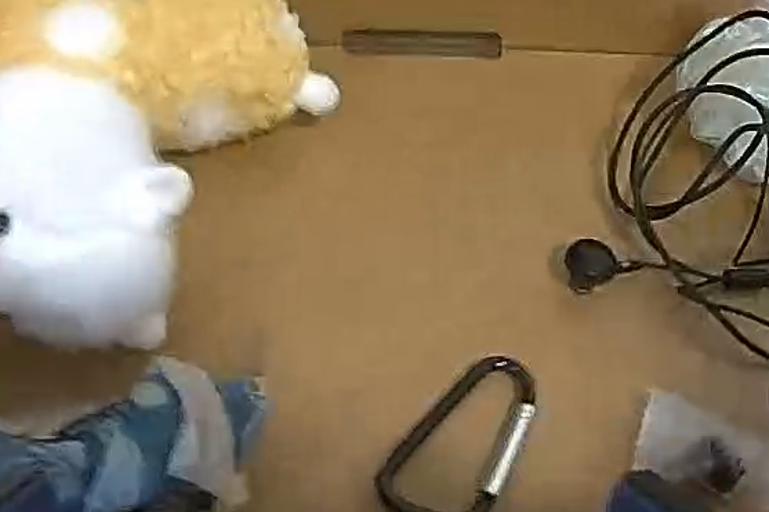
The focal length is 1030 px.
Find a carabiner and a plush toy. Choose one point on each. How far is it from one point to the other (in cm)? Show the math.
Carabiner: pixel (492, 366), depth ≈ 26.8 cm
Plush toy: pixel (84, 72), depth ≈ 25.9 cm
Gap in the image plane ≈ 13.0 cm
Depth gap = 26.8 - 25.9 = 0.9 cm
Distance = √(gap in the image plane² + depth gap²) = √(13.0² + 0.9²) = 13.0 cm
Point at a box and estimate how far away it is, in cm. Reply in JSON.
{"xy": [377, 247], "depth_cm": 29.6}
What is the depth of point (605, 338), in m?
0.28
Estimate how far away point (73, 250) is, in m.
0.23
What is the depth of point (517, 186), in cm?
32.1
